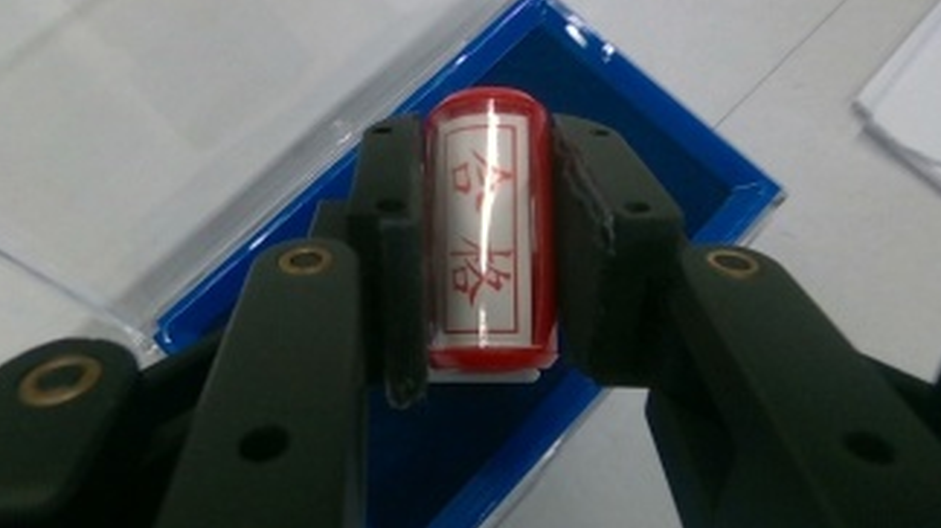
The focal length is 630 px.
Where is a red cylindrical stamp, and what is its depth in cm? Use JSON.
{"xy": [486, 129], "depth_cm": 10.5}
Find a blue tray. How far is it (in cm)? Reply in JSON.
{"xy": [457, 454], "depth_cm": 13.8}
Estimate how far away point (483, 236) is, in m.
0.10
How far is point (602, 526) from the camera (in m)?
0.15
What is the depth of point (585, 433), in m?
0.15
